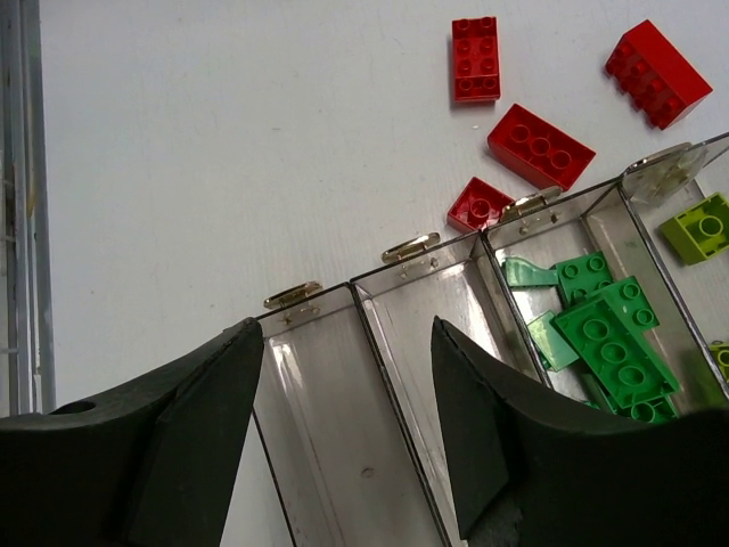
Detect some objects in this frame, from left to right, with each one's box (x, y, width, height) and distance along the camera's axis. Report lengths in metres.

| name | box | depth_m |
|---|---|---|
| red toy brick | [448, 177, 66, 57] | 0.302 |
| red toy brick | [452, 17, 49, 86] | 0.315 |
| red toy brick | [488, 104, 108, 86] | 0.300 |
| green toy brick | [503, 258, 56, 30] | 0.286 |
| green toy brick | [527, 311, 52, 61] | 0.259 |
| green toy brick | [552, 297, 127, 112] | 0.244 |
| green toy brick | [554, 252, 59, 56] | 0.286 |
| green toy brick | [589, 276, 71, 56] | 0.258 |
| red toy brick | [605, 19, 107, 111] | 0.285 |
| green toy brick | [616, 398, 62, 27] | 0.260 |
| green toy brick | [660, 193, 69, 71] | 0.271 |

